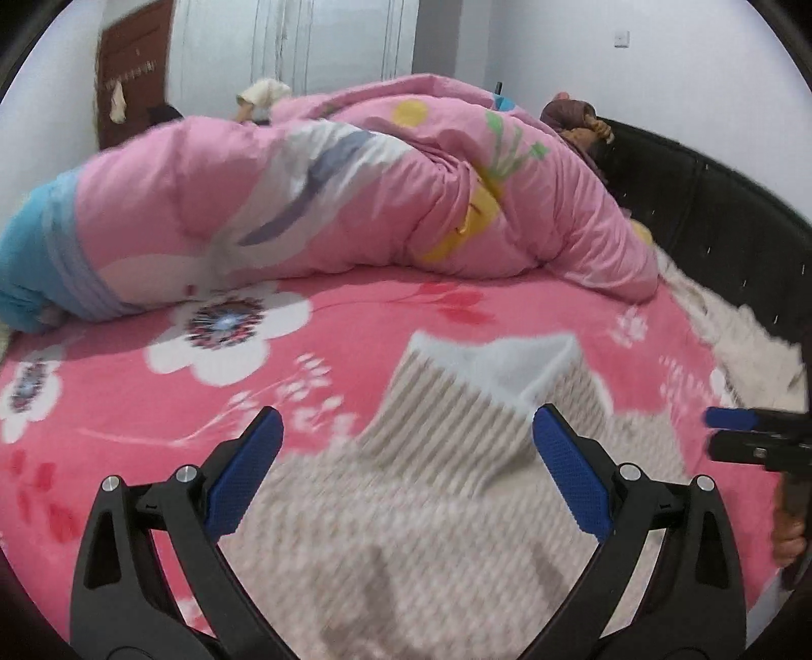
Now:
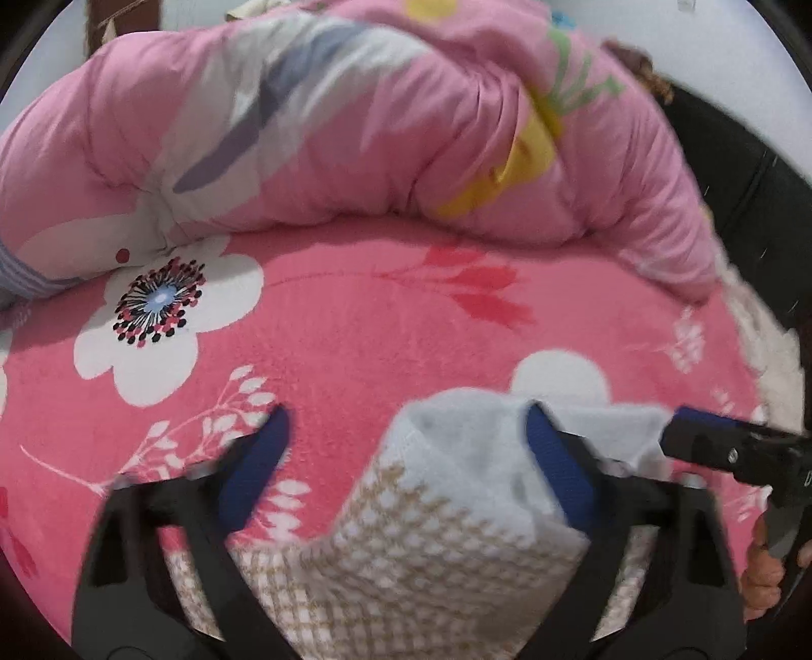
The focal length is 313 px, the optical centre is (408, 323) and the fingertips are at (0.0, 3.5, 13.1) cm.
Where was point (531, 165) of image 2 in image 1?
[483, 219]
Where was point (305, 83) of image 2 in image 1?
[337, 174]
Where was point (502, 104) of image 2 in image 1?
[459, 182]
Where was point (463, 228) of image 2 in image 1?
[442, 270]
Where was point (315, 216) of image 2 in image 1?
[342, 266]
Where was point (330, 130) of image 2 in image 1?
[353, 207]
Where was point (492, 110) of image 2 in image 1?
[453, 186]
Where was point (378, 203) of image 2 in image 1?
[384, 256]
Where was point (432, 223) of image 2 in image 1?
[420, 269]
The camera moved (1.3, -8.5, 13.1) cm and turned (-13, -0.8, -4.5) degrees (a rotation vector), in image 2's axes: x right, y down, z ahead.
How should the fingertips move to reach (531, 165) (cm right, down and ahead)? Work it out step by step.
Same point in image 1: (483, 219)
Lens distortion: too large to triangulate
Estimated depth ~ 25.1 cm
Right of the camera ~ 11.5 cm
Down from the camera ~ -14.8 cm
From the fingertips = (right, down, depth) - fingertips = (11.5, -14.8, 25.1) - (0.0, 3.5, 13.1) = (11.5, -18.3, 12.0) cm
Between the fingers? no
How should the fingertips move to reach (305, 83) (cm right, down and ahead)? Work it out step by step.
Same point in image 1: (337, 174)
Lens distortion: too large to triangulate
Estimated depth ~ 18.9 cm
Right of the camera ~ -8.4 cm
Down from the camera ~ -19.6 cm
From the fingertips = (right, down, depth) - fingertips = (-8.4, -19.6, 18.9) - (0.0, 3.5, 13.1) = (-8.4, -23.1, 5.8) cm
Between the fingers? no
